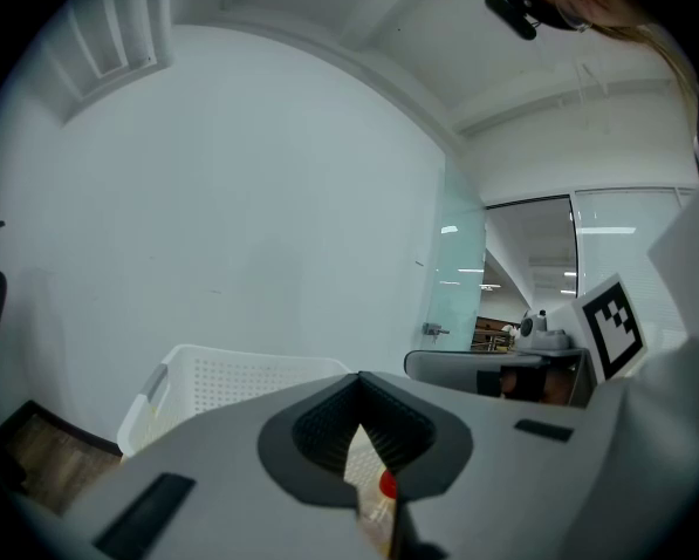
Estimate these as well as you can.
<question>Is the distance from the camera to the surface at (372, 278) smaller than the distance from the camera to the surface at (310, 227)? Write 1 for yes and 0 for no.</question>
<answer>0</answer>
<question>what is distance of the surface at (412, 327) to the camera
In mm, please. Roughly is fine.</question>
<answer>approx. 1126 mm</answer>
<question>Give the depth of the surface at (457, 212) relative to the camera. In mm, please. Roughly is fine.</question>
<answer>approx. 1302 mm</answer>
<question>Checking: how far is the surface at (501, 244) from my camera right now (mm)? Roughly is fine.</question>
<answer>approx. 2554 mm</answer>
